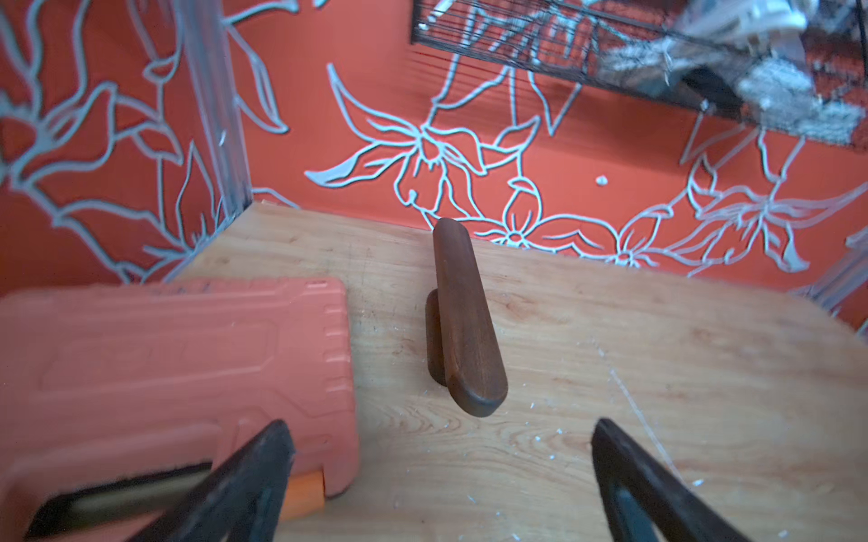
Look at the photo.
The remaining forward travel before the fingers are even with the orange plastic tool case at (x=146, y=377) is 94 millimeters.
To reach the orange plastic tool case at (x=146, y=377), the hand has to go left.
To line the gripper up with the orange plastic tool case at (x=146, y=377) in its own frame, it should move 207 millimeters to the left and 76 millimeters down.
